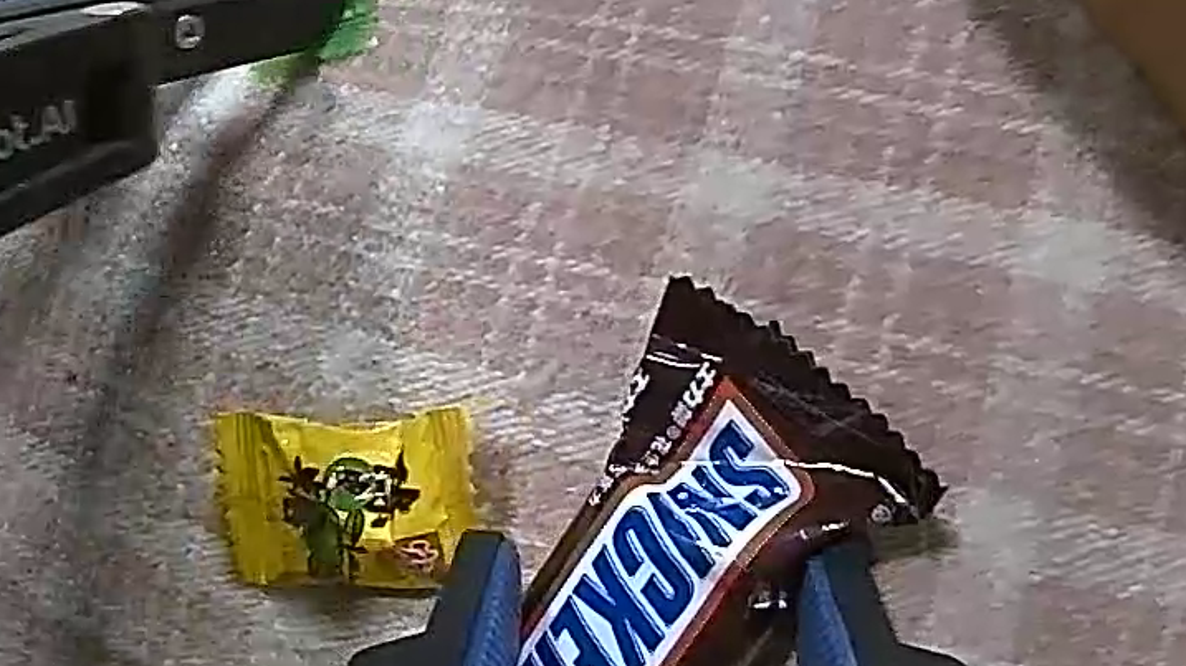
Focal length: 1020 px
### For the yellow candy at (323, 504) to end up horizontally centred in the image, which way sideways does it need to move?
right

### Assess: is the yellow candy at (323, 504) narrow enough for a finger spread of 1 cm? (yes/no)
no

